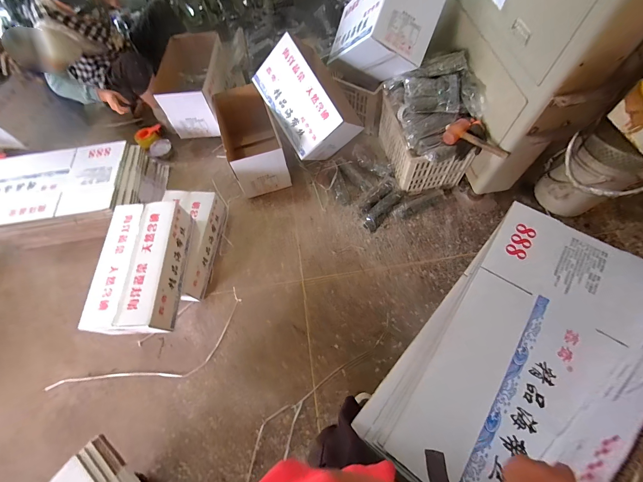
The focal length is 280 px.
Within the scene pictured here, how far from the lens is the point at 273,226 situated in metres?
1.611

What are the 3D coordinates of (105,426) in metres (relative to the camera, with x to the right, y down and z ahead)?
(-0.956, 0.819, 1.257)

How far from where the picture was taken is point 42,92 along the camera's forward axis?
6.470 ft

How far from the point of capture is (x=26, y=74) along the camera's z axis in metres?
1.825

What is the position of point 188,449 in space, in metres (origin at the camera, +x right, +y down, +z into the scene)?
(-0.548, 0.863, 1.176)

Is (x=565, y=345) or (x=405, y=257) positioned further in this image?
(x=405, y=257)

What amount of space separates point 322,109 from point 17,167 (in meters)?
1.743

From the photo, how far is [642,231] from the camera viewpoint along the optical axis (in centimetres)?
154.1

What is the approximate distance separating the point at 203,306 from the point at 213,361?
0.273 m

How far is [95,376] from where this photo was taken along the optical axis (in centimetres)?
133.7

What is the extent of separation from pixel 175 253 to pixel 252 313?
0.459 m

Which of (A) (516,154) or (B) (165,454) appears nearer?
(B) (165,454)

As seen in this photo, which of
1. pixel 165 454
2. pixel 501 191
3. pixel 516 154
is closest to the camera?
pixel 165 454

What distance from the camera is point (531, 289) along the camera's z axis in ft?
2.576

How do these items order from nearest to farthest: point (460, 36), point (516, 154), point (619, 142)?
point (619, 142) → point (516, 154) → point (460, 36)

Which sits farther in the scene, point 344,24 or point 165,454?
point 344,24

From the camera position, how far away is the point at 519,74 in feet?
3.615

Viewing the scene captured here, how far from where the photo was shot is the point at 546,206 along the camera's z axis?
1708 mm

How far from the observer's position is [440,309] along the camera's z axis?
827mm

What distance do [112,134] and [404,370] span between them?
8.389ft

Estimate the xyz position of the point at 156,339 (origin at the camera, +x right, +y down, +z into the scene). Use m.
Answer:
(-0.805, 0.482, 1.387)

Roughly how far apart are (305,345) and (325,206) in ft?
2.554

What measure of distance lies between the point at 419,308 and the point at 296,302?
596 mm
